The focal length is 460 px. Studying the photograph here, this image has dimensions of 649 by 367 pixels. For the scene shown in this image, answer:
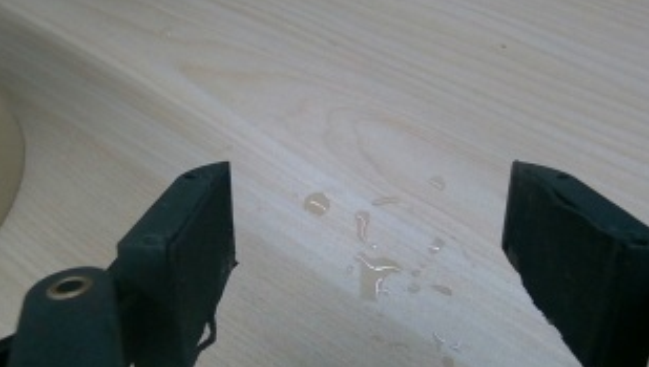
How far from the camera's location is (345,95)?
0.695 feet

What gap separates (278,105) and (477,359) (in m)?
0.129

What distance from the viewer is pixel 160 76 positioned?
0.702 ft

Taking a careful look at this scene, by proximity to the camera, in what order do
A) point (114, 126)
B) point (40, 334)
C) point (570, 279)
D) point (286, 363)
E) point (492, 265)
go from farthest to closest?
1. point (114, 126)
2. point (492, 265)
3. point (286, 363)
4. point (570, 279)
5. point (40, 334)

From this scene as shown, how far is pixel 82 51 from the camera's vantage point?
0.221 m

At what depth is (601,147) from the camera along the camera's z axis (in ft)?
0.663

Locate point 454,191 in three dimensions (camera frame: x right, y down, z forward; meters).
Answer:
(0.053, 0.003, 0.184)

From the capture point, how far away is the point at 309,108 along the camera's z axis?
207 mm

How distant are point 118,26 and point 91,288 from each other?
0.684 feet

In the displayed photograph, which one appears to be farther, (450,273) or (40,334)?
(450,273)

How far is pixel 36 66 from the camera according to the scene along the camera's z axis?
214 mm

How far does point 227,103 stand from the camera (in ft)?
0.674

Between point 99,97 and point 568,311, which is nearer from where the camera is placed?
point 568,311

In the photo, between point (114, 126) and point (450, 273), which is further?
point (114, 126)

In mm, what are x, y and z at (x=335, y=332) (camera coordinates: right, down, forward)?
(4, 48, 151)

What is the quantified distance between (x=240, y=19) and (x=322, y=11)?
4.5cm

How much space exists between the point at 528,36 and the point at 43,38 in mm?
254

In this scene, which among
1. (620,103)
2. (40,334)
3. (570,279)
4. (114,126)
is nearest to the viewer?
(40,334)

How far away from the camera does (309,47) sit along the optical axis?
0.231 meters

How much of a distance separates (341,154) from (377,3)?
113 millimetres

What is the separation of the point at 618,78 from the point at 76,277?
0.842 ft

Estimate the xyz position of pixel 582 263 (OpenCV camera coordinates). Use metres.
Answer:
(0.043, 0.013, 0.076)

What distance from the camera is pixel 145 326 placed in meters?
0.070
